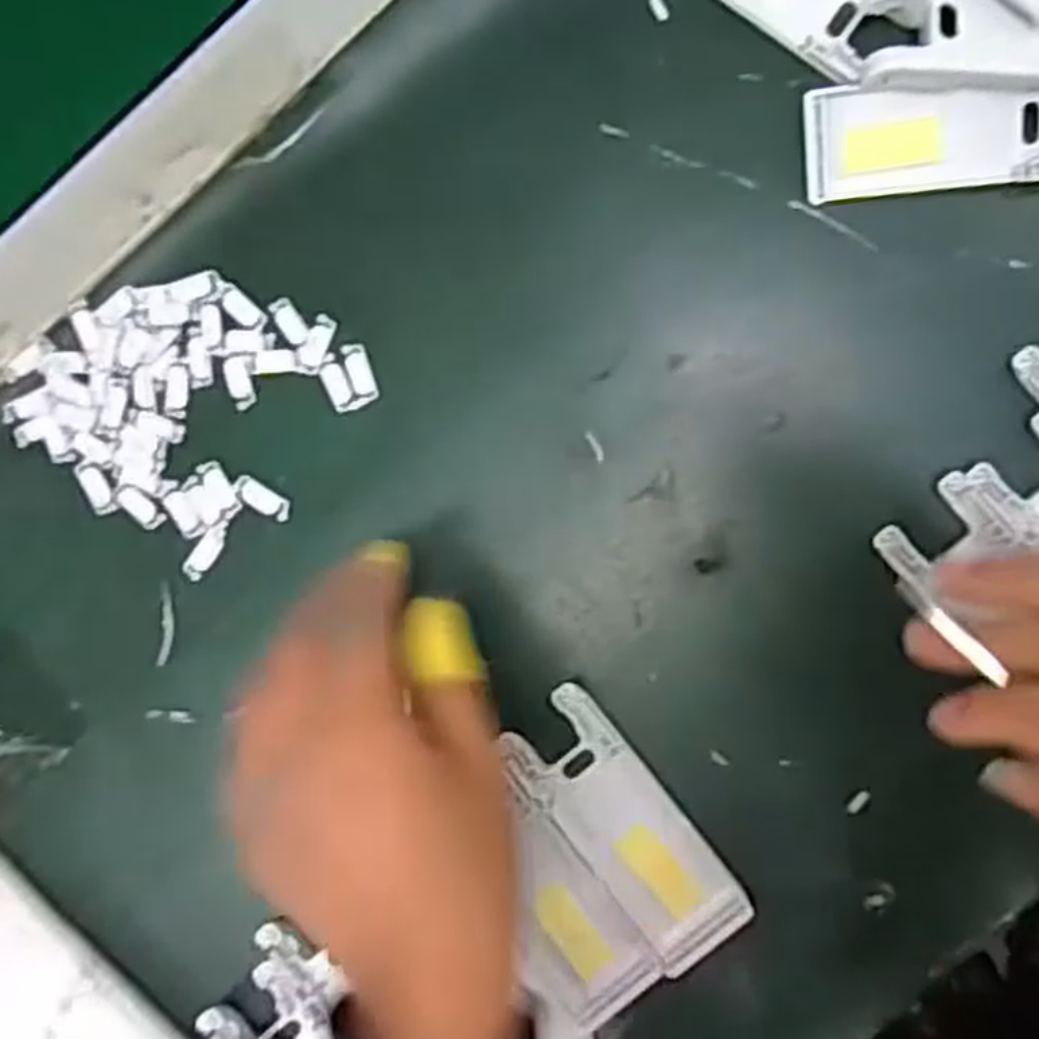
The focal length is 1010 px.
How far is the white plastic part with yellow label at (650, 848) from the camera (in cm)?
37.3
